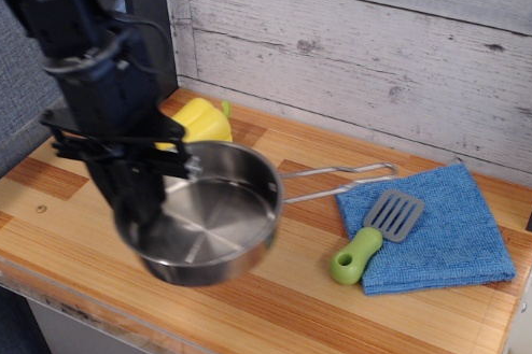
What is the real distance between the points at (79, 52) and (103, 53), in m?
0.01
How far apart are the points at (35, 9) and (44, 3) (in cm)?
0.6
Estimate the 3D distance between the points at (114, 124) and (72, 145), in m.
0.05
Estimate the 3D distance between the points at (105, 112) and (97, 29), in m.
0.04
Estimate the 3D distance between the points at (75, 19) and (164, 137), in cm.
7.1
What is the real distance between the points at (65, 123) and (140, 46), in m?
0.06
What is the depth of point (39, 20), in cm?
31.6
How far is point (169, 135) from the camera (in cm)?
34.7
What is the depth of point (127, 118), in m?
0.36
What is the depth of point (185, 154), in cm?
35.6
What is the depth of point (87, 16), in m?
0.32
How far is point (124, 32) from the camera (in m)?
0.35
